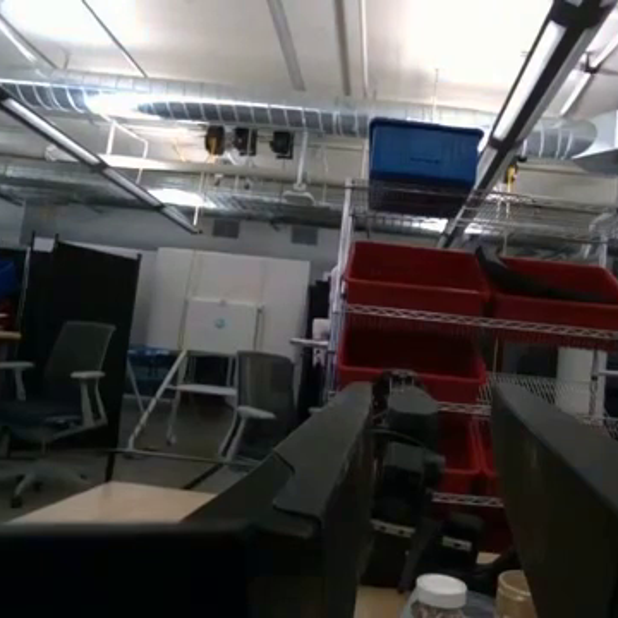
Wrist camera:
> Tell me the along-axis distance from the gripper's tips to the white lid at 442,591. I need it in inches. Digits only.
10.7
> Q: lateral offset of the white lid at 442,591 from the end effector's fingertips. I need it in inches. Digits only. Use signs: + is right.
+1.4
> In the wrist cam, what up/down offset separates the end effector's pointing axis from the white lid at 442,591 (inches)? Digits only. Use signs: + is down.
+13.1
